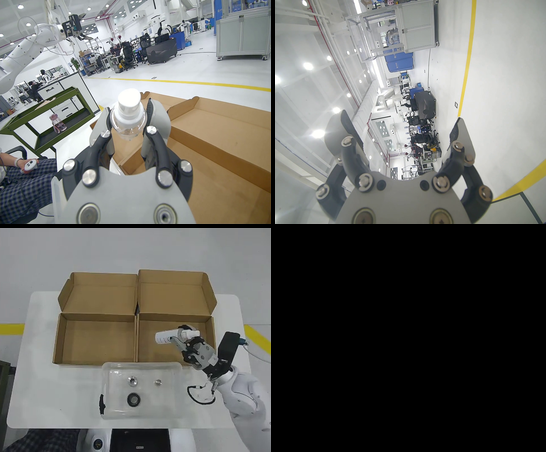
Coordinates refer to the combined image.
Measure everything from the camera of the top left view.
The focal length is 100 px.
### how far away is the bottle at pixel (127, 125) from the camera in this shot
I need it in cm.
9.5 centimetres

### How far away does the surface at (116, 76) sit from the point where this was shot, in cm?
418.1 centimetres

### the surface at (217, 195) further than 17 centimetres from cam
yes

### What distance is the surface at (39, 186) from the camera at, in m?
0.476 metres

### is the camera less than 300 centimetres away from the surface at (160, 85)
yes

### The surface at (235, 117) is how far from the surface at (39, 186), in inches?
36.7 inches

